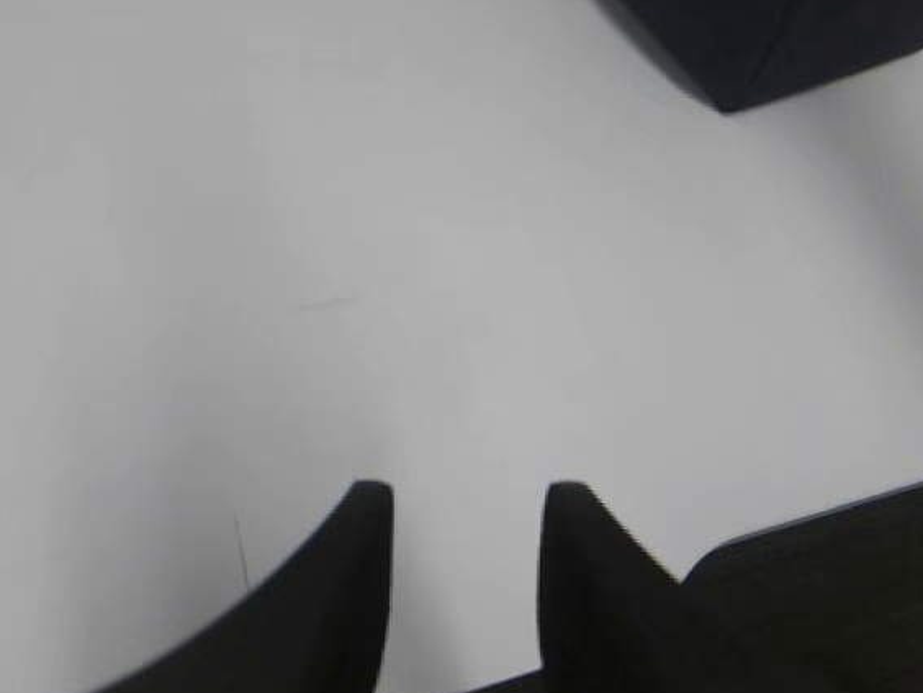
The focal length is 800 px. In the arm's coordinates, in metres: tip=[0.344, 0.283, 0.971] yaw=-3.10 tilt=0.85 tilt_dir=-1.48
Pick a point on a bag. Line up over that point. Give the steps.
Bag: pixel (784, 33)
Going straight down, the gripper lands at: (495, 691)
Error right in the picture ≈ 0.147 m
Error up in the picture ≈ 0.296 m
Picture right, in the arm's axes = (cos(yaw), sin(yaw)) = (cos(-3.10), sin(-3.10)) = (-0.999, -0.042)
Picture up, in the arm's axes = (-sin(yaw), cos(yaw)) = (0.042, -0.999)
Move = error right × picture right + error up × picture up = 0.147 × (-0.999, -0.042) + 0.296 × (0.042, -0.999) = (-0.134, -0.302) m
Goal = tip + move = (0.344, 0.283) + (-0.134, -0.302) = (0.210, -0.019) m
Length of the move = √((-0.134)² + (-0.302)²) = 0.330 m
Already lined up (within 0.02 m)? 0.330 ≥ 0.02, so no
